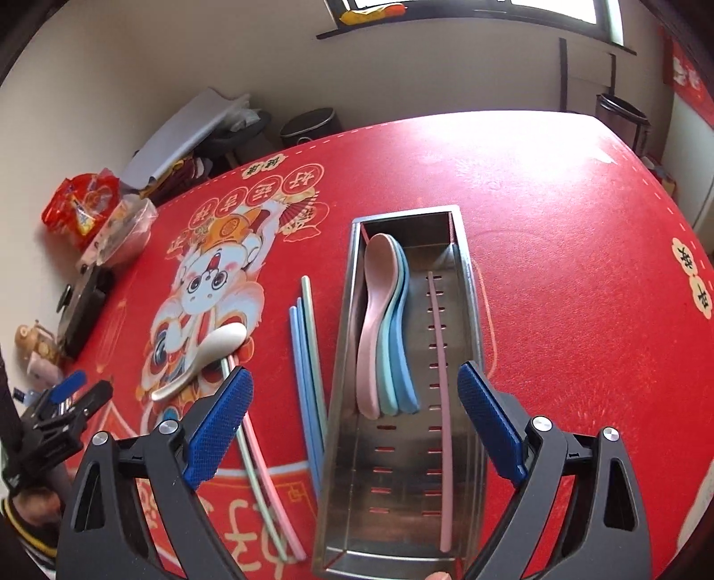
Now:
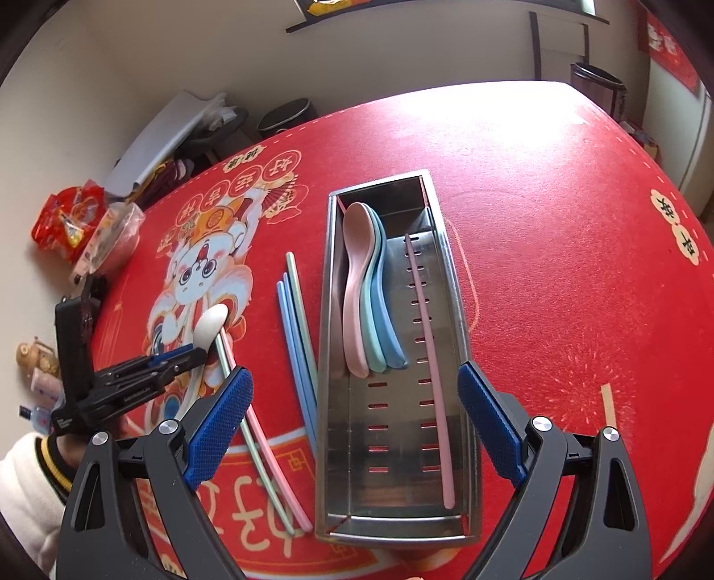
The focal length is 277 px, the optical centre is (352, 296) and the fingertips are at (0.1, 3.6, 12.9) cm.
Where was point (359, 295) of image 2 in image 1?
[377, 334]
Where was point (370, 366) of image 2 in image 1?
[381, 408]
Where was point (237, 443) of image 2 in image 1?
[235, 467]
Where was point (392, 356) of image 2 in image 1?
[404, 400]
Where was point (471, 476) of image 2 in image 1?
[473, 517]
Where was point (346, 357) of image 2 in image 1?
[357, 396]
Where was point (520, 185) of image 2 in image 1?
[548, 228]
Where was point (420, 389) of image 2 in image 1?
[429, 436]
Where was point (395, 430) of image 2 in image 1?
[399, 474]
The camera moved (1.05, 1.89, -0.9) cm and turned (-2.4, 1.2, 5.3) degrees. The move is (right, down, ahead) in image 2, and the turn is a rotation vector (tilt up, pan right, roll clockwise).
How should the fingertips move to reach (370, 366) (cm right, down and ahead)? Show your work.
In image 1: (381, 408)
Lens distortion: too large to triangulate
Depth by eye: about 19.6 cm
Right of the camera = (x - centre x) * depth / focal length = (370 - 352) * 19.6 / 277 = 1.3 cm
Down from the camera = (y - centre y) * depth / focal length = (366 - 296) * 19.6 / 277 = 5.0 cm
Offset = (right, down, depth) - fingertips = (1.3, 5.0, 19.6) - (0.1, 3.6, 12.9) = (1.2, 1.4, 6.7) cm
Between the fingers? no
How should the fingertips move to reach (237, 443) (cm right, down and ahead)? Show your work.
In image 1: (235, 467)
Lens distortion: too large to triangulate
Depth by eye: about 20.6 cm
Right of the camera: about -10.2 cm
Down from the camera: about 13.1 cm
Offset = (right, down, depth) - fingertips = (-10.2, 13.1, 20.6) - (0.1, 3.6, 12.9) = (-10.3, 9.5, 7.7) cm
Between the fingers? no
